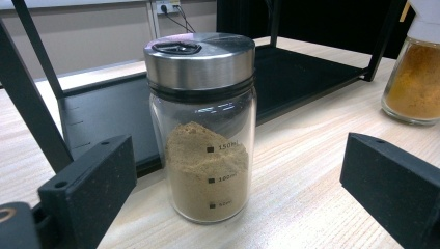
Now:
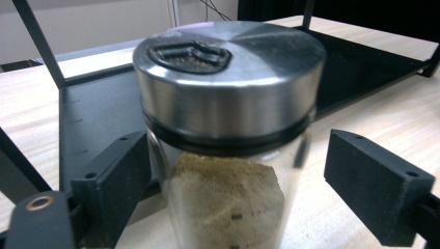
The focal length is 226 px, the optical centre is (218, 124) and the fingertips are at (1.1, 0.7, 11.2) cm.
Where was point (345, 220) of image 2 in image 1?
[298, 180]
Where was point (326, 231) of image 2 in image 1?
[284, 188]
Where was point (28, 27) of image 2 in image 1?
[34, 46]
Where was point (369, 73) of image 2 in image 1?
[323, 78]
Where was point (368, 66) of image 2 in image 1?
[323, 73]
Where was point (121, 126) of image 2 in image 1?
[117, 124]
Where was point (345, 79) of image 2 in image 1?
[304, 82]
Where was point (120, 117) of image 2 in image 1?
[116, 118]
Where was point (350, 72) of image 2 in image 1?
[308, 77]
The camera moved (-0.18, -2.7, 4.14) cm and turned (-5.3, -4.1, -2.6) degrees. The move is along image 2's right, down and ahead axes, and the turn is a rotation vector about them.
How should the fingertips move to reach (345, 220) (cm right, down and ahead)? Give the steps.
Same point in image 1: (298, 180)
Lens distortion: small
Corrected for the turn = (298, 180) rotated by (5.3, 4.1, 2.6) degrees = (313, 163)
Shift in y = 163 - 220 = -57 px
Pixels from centre = 163 - 124 = 39 px
Depth = (focal length * move down - pixels from centre * move ahead) / shift = (226 * (-2.7) - 39 * 4.14) / (-57) = (-610.2 - 161.46) / (-57) = -771.66 / (-57) = 13.5 cm
Right of the camera = (x - centre x) * depth / focal length = (345 - 218) * 13.5 / 226 = 7.6 cm
Down from the camera = (y - centre y) * depth / focal length = (220 - 124) * 13.5 / 226 = 5.7 cm
Offset = (right, down, depth) - fingertips = (7.6, 5.7, 13.5) - (1.1, 0.7, 11.2) = (6.5, 5.0, 2.3) cm
Between the fingers? no
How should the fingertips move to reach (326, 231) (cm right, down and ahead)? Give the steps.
Same point in image 1: (284, 188)
Lens distortion: small
Corrected for the turn = (284, 188) rotated by (5.3, 4.1, 2.6) degrees = (298, 170)
Shift in y = 170 - 231 = -61 px
Pixels from centre = 170 - 124 = 46 px
Depth = (focal length * move down - pixels from centre * move ahead) / shift = (226 * (-2.7) - 46 * 4.14) / (-61) = (-610.2 - 190.44) / (-61) = -800.64 / (-61) = 13.1 cm
Right of the camera = (x - centre x) * depth / focal length = (326 - 218) * 13.1 / 226 = 6.3 cm
Down from the camera = (y - centre y) * depth / focal length = (231 - 124) * 13.1 / 226 = 6.2 cm
Offset = (right, down, depth) - fingertips = (6.3, 6.2, 13.1) - (1.1, 0.7, 11.2) = (5.2, 5.5, 1.9) cm
Between the fingers? no
